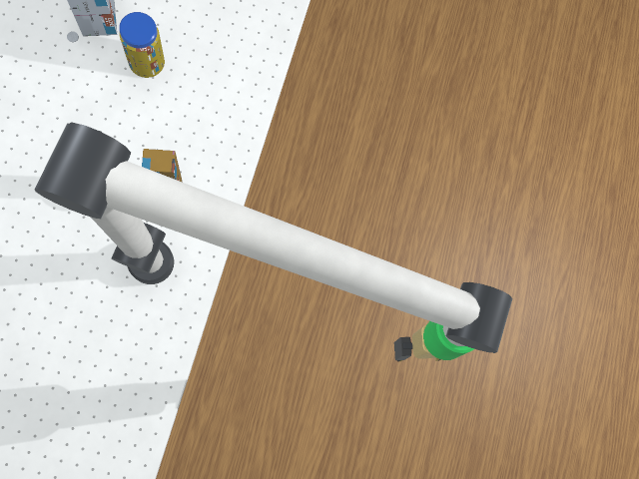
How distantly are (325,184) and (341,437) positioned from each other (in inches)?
33.41

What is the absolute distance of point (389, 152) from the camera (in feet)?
7.133

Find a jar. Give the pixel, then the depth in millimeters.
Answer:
(142, 44), 1042 millimeters

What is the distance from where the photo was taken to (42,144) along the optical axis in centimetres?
111.0

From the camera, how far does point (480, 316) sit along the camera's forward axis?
0.685 m

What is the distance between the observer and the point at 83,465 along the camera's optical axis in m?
1.021

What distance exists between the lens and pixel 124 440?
1.038 metres

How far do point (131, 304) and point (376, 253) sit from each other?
3.769 ft

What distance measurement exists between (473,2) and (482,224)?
0.874 meters

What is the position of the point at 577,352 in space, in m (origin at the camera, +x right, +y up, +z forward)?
(0.910, -0.399, 2.142)

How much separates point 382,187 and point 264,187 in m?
0.419

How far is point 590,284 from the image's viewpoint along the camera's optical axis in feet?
7.212

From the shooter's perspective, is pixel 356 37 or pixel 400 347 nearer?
pixel 400 347

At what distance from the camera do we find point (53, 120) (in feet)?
3.677

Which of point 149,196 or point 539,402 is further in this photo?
point 539,402

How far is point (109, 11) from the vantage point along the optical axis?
1089 mm

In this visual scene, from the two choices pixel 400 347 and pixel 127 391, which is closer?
pixel 400 347

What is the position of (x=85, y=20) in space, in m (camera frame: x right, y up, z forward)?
(-0.426, 0.399, 1.107)
